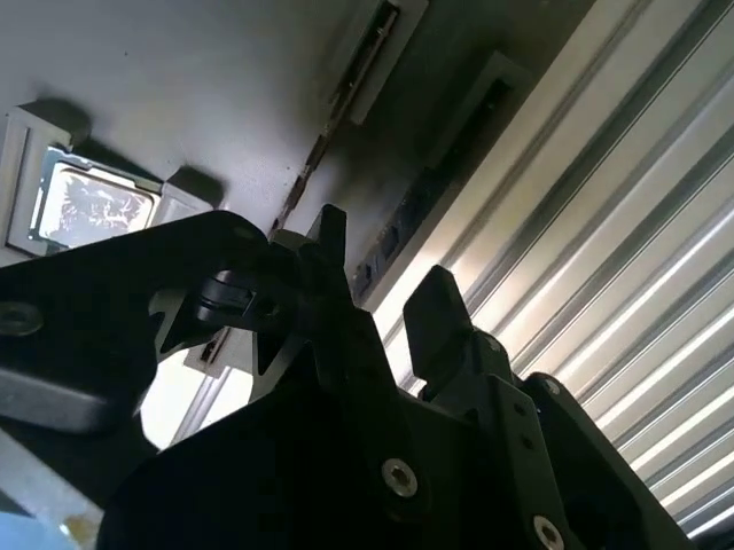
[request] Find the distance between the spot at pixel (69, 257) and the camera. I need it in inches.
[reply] ~3.1in.
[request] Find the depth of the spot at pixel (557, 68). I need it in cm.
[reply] ~14.6cm.
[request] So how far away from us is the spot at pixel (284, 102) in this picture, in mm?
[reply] ~144mm.
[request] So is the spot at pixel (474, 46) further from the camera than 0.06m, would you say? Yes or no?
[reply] Yes.
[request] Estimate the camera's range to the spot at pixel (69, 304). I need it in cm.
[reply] ~7.0cm.
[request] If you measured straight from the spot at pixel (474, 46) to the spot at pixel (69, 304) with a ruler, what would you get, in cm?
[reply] ~12.7cm.
